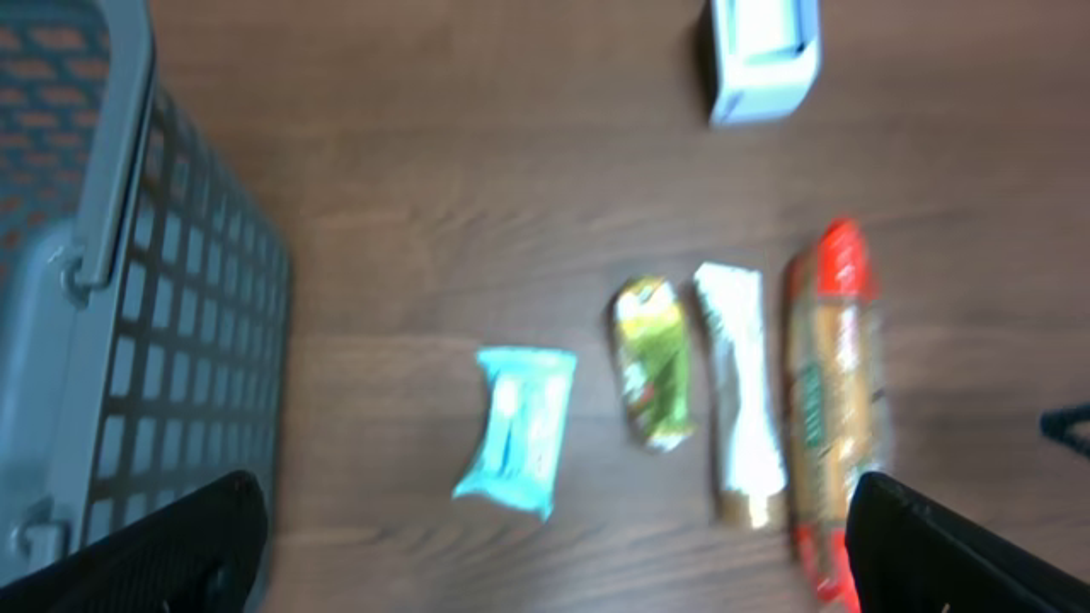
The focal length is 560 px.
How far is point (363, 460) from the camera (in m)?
0.475
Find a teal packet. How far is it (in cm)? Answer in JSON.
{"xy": [508, 477], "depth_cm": 44.8}
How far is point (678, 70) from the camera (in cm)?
56.6
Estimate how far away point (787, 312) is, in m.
0.508
